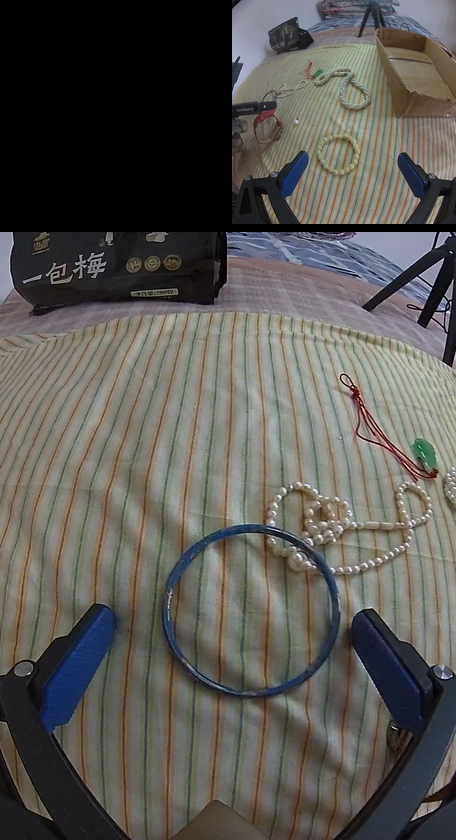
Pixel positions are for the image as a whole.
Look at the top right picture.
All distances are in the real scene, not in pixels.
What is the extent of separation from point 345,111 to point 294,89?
13.7 centimetres

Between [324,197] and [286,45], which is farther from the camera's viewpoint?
[286,45]

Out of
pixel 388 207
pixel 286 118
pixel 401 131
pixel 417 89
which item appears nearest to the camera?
pixel 388 207

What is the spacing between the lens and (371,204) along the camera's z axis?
0.100 m

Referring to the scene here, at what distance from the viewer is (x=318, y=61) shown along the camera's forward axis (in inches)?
11.09

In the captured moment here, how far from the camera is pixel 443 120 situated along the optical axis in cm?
13.4

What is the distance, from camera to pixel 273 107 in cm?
20.3

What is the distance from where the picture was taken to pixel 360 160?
135mm

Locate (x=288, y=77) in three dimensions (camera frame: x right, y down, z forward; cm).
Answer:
(-15.4, -9.8, 26.9)

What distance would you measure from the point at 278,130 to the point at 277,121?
0.018 metres

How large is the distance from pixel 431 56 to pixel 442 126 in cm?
21.9

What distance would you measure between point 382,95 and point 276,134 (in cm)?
20.9

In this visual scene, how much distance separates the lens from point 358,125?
16.1 cm

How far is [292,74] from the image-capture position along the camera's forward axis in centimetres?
27.4

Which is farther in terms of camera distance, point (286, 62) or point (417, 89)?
point (286, 62)

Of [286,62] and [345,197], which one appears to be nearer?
[345,197]

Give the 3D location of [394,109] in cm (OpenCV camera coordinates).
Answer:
(7.9, -0.5, 15.9)

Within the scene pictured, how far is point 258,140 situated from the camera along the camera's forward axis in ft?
0.477

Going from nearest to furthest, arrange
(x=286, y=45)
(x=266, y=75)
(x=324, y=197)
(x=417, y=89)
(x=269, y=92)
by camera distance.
1. (x=324, y=197)
2. (x=417, y=89)
3. (x=269, y=92)
4. (x=266, y=75)
5. (x=286, y=45)

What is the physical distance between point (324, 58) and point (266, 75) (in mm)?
242

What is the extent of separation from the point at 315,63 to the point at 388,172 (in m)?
0.298

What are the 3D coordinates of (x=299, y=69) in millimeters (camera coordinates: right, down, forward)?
(-127, -122, 278)

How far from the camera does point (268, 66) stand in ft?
1.189
